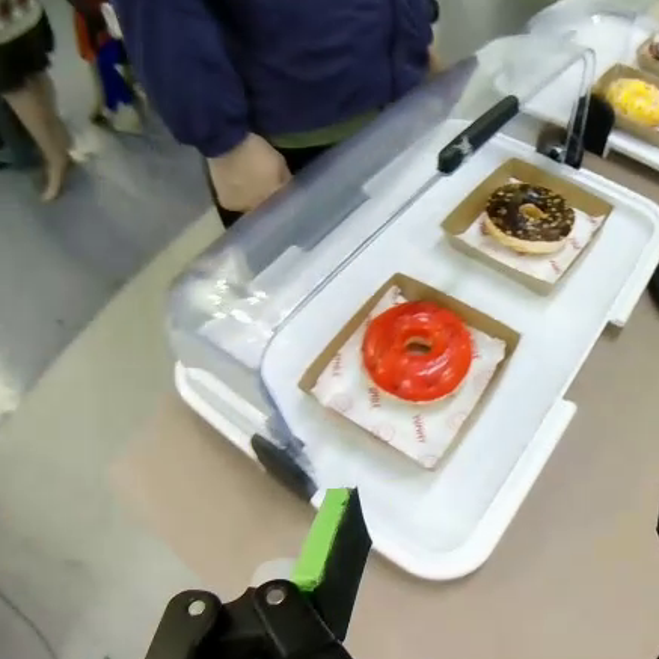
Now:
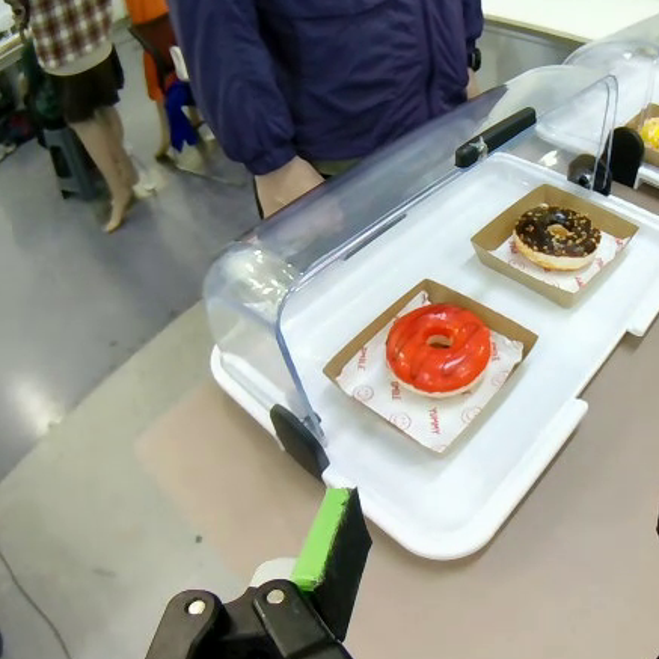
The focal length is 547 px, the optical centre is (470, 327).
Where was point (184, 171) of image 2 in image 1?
[121, 131]
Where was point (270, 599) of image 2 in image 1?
on the gripper
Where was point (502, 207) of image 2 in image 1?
[471, 186]
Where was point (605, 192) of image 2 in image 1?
[576, 165]
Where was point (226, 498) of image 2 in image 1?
[211, 527]
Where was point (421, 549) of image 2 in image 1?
[418, 570]
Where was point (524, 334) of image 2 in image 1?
[505, 331]
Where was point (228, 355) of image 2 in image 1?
[193, 370]
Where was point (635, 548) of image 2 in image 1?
[628, 548]
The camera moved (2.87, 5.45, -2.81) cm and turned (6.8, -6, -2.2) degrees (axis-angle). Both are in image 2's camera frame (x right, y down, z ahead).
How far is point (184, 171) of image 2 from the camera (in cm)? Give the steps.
Match in image 1: (121, 131)
Lens distortion: too large to triangulate
Estimated depth ≈ 229.4 cm
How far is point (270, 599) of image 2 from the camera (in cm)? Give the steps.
Match in image 1: it moves with the camera, so can't triangulate
Estimated depth ≈ 9.6 cm
